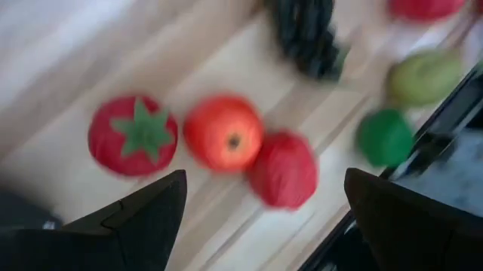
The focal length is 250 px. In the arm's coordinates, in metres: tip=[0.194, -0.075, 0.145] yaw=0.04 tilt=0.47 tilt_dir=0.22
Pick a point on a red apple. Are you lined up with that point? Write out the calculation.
Red apple: at (224, 133)
Spot straight below the gripper: (195, 128)
Gap right in the picture ≈ 0.020 m
Gap up in the picture ≈ -0.003 m
Picture right, in the arm's axes = (cos(yaw), sin(yaw)) = (cos(0.04), sin(0.04)) = (0.999, 0.040)
Picture up, in the arm's axes = (-sin(yaw), cos(yaw)) = (-0.040, 0.999)
Move = gap right × picture right + gap up × picture up = 0.020 × (0.999, 0.040) + (-0.003) × (-0.040, 0.999) = (0.020, -0.002) m
Goal = tip + move = (0.194, -0.075) + (0.020, -0.002) = (0.214, -0.077) m
Length of the move = √(0.020² + (-0.002)²) = 0.02010 m
Lined up (within 0.02 m)? 0.02010 ≥ 0.02, so no
